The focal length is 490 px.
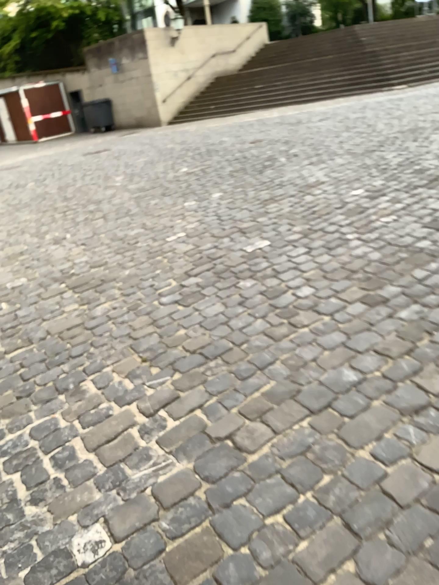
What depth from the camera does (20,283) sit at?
4.05 meters

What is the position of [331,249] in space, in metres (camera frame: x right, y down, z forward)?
(0.80, -0.30, 3.56)

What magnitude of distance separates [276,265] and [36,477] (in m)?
2.08

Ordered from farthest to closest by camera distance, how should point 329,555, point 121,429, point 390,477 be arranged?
point 121,429 > point 390,477 > point 329,555

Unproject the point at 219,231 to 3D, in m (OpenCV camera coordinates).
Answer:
(-0.01, -0.54, 4.44)

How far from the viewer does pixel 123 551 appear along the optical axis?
5.30 feet

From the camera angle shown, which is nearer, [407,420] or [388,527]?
[388,527]

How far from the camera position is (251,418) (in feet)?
6.82

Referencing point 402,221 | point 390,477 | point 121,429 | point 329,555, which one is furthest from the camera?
point 402,221

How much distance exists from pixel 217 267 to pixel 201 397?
4.97ft

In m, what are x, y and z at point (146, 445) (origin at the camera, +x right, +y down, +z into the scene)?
(-0.31, 0.64, 2.05)

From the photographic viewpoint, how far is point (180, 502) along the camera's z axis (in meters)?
1.74

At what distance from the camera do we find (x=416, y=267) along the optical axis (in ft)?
9.91

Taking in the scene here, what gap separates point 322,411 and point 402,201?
2.73m

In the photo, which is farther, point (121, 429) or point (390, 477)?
point (121, 429)

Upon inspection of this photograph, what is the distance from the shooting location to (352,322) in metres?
2.61

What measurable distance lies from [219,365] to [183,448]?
1.86ft

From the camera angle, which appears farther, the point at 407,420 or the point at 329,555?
the point at 407,420

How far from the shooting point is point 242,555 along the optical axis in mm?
1524

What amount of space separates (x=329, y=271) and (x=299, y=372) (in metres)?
1.09

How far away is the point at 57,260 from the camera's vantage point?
4516 mm

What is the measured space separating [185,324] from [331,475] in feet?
4.63

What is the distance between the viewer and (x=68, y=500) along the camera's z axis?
1870mm
